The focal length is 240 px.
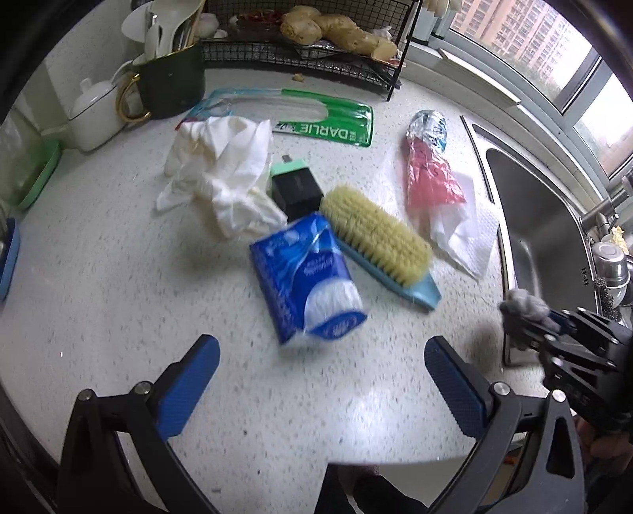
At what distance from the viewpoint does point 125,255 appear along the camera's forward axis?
146mm

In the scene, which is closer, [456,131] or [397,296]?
[397,296]

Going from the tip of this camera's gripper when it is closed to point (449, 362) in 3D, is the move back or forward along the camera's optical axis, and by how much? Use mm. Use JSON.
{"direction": "back", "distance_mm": 52}

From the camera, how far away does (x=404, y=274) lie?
14.8cm

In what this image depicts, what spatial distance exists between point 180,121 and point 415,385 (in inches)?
13.49

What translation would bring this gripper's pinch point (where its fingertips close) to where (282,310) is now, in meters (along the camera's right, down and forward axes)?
(-0.022, -0.009, 0.009)

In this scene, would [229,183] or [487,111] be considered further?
[487,111]

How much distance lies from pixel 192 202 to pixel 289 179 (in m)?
0.08

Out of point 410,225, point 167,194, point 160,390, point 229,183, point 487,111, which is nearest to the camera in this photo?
point 160,390

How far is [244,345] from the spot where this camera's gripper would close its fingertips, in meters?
0.05

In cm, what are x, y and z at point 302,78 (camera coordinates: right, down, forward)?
(-2.4, -26.5, 25.8)

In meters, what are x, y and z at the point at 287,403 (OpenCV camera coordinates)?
(-0.020, 0.084, 0.131)

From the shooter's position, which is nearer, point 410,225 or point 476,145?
point 410,225

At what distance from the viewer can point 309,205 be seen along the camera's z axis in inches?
6.43

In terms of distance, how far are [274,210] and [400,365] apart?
13.0 cm

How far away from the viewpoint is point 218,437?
11.4 cm

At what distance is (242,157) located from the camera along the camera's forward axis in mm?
125

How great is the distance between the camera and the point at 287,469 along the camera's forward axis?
0.11 meters

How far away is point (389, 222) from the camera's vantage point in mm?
158

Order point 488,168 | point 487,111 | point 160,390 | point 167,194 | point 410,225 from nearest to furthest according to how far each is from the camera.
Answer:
point 160,390, point 167,194, point 410,225, point 488,168, point 487,111

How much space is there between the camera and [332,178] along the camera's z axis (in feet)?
0.66

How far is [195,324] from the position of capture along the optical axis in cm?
14.0

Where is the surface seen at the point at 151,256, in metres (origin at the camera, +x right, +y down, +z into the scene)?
(-0.129, -0.009, 0.150)

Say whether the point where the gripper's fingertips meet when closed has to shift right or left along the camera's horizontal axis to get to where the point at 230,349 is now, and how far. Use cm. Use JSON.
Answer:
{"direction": "left", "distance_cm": 5.7}

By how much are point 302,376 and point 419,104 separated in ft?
1.29

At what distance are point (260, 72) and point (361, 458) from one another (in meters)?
0.45

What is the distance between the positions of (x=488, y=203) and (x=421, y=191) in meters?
0.09
